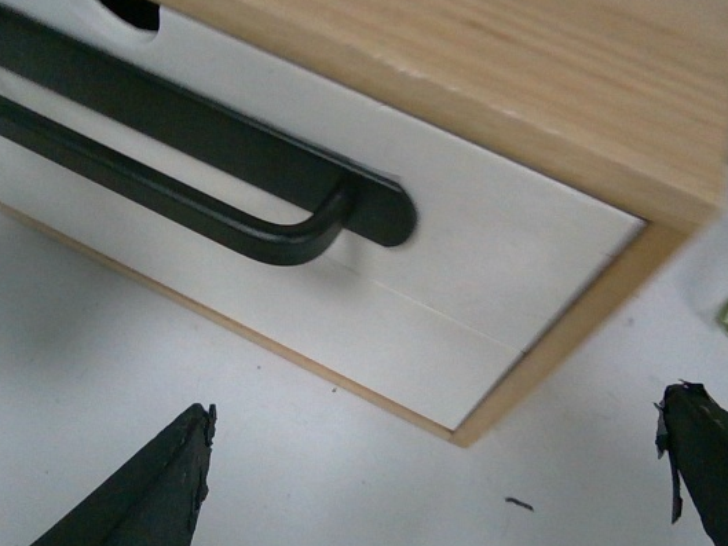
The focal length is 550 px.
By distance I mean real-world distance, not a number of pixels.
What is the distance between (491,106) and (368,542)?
0.222 meters

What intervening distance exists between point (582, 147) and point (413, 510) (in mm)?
215

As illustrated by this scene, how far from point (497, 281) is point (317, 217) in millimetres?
60

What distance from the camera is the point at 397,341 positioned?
0.235 meters

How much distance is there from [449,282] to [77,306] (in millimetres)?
234

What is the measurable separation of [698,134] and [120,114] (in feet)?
0.592

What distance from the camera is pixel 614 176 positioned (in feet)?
0.418

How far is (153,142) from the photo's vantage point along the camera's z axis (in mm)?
202

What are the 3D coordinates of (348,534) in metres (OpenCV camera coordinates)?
(-0.007, 0.129, 0.267)

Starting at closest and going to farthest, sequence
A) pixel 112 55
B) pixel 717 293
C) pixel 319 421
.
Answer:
pixel 112 55 → pixel 319 421 → pixel 717 293

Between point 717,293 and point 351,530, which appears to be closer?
point 351,530

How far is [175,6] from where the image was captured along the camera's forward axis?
0.149 metres

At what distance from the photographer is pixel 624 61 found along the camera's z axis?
14.8cm

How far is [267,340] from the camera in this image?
305 millimetres

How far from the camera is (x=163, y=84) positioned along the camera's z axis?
0.172 meters

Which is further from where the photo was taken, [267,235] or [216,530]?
[216,530]

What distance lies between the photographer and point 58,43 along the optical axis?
18.0 cm

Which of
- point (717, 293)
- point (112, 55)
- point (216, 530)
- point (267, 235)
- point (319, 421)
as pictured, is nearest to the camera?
point (267, 235)

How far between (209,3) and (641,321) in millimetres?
334

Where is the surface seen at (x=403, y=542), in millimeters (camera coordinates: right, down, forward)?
(20, 134, 269)

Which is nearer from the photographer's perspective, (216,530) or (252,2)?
(252,2)

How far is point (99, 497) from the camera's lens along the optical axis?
75 millimetres

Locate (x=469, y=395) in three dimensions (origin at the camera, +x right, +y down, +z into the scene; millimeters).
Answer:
(47, 55, 244)
